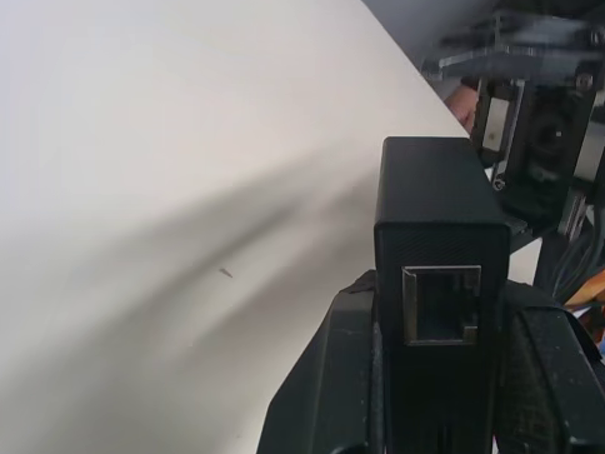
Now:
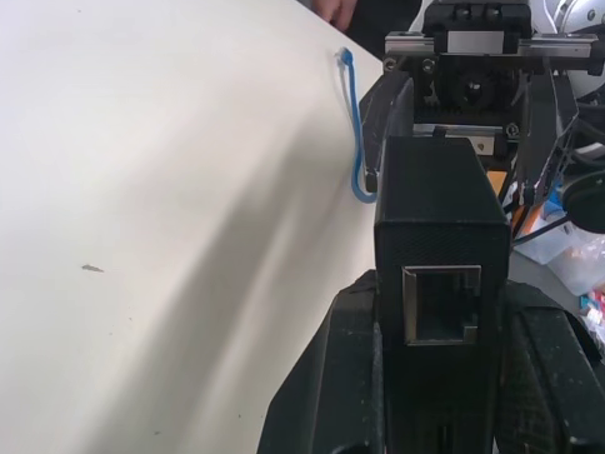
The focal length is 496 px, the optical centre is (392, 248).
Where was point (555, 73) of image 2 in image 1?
moved
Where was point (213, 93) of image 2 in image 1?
[346, 143]
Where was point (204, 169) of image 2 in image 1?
[322, 205]
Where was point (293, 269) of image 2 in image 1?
hidden
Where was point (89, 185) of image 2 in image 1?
[231, 187]
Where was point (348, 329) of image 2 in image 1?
on the gripper
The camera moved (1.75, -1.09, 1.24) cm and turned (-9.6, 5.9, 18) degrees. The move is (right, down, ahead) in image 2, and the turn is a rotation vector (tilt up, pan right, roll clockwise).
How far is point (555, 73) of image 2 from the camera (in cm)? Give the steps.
Same point in image 1: it moved, so can't triangulate
Depth by eye ~ 17.7 cm
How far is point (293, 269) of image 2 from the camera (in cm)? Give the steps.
Same point in image 1: hidden, so can't triangulate
Depth by eye ~ 25.0 cm
